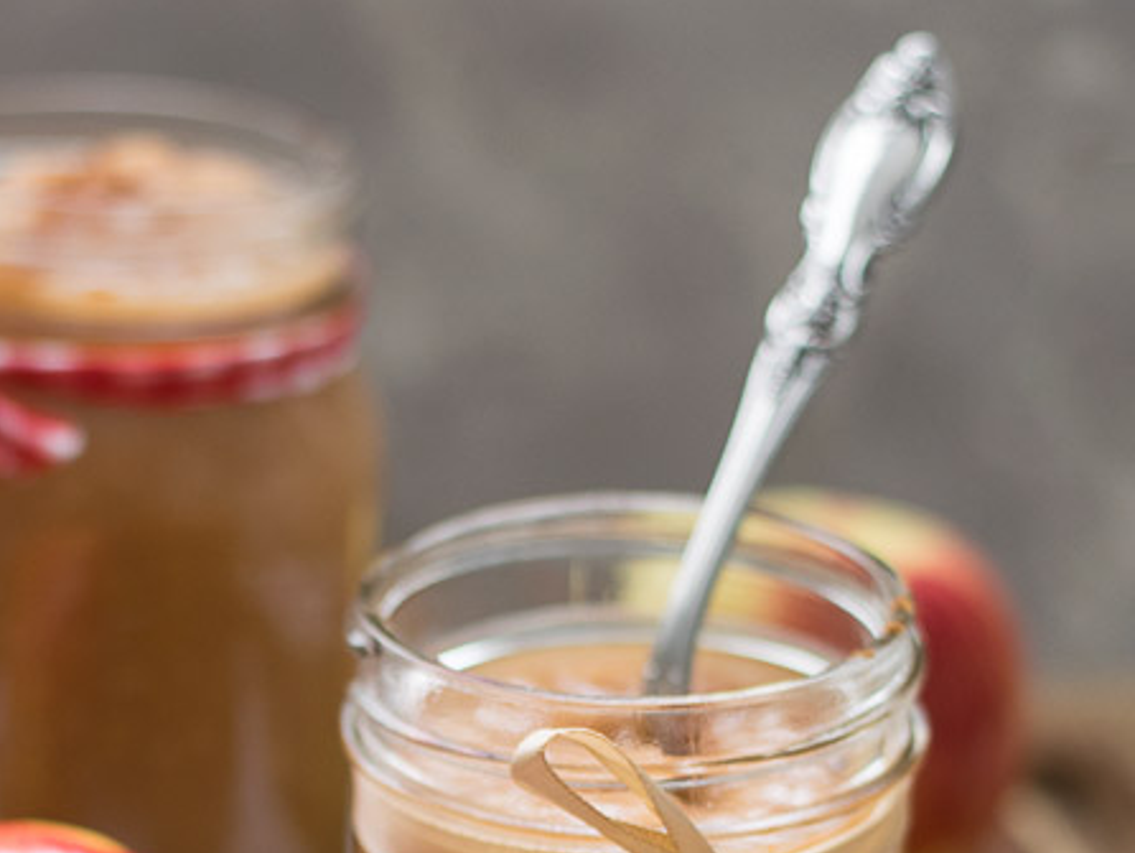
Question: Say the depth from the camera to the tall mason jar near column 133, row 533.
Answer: About 637mm from the camera.

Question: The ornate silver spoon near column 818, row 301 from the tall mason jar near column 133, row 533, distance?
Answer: They're about 125mm apart.

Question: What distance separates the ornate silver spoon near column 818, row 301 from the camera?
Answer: Roughly 563mm from the viewpoint.

